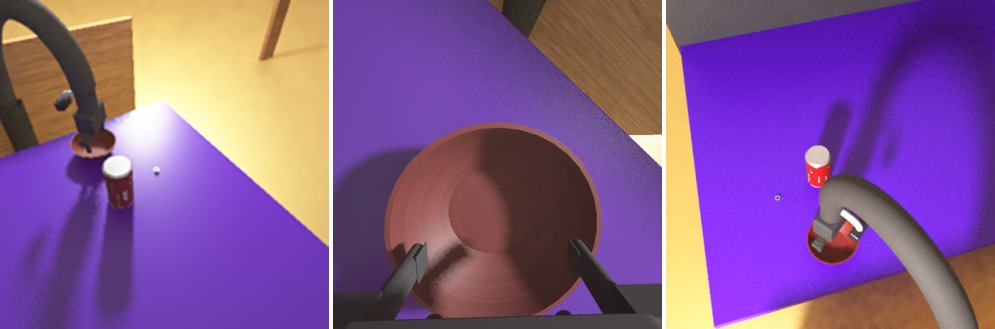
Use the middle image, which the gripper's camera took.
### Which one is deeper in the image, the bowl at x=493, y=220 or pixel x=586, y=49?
pixel x=586, y=49

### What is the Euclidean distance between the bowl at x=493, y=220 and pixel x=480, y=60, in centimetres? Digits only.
11.9

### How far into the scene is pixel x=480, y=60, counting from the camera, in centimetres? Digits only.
13.6

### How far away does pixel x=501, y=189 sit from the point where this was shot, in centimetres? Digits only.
14.7

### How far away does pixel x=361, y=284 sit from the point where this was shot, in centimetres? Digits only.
15.1

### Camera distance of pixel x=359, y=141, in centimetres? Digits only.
13.7

